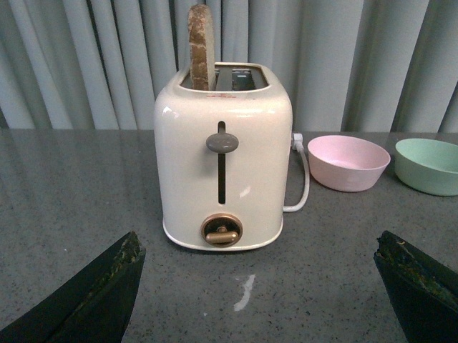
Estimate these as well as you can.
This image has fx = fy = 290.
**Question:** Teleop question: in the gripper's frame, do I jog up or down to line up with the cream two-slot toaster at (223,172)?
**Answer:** down

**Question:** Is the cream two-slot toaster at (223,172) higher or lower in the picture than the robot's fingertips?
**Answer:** higher

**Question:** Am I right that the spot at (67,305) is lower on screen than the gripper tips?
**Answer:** yes

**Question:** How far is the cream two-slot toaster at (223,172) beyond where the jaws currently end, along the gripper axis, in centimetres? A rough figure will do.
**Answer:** about 13 cm

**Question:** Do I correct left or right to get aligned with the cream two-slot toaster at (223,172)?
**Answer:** left

